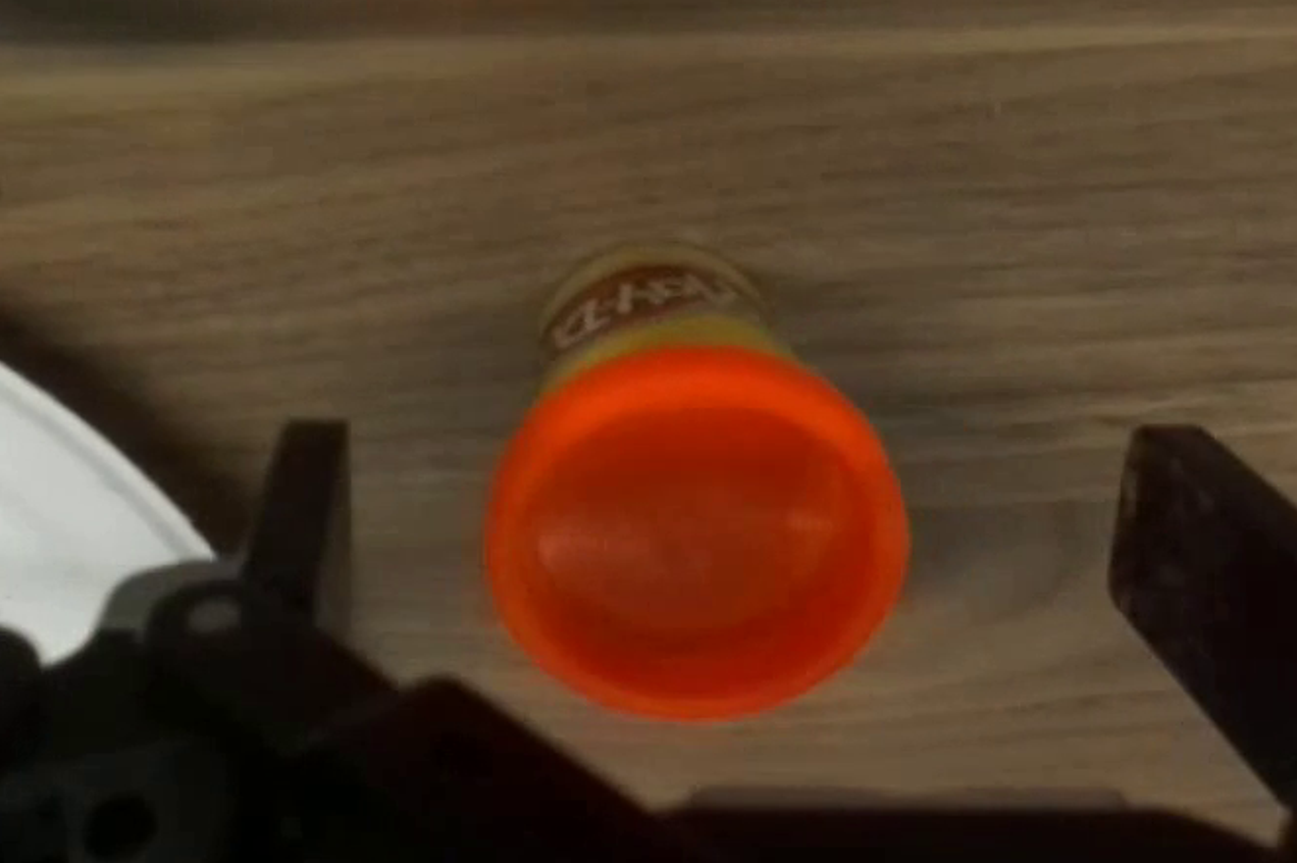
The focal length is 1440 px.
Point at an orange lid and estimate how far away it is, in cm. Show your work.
Pixel: (697, 542)
Edge pixels: (487, 533), (907, 533)
Apparent span = 907 - 487 = 420 px
Actual span ≈ 5.0 cm
Distance from the camera = focal length * actual span / apparent span = 1440 * 5.0 / 420 = 17.1 cm
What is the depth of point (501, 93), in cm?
20.9
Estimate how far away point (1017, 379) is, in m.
0.225
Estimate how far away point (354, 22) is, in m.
0.205
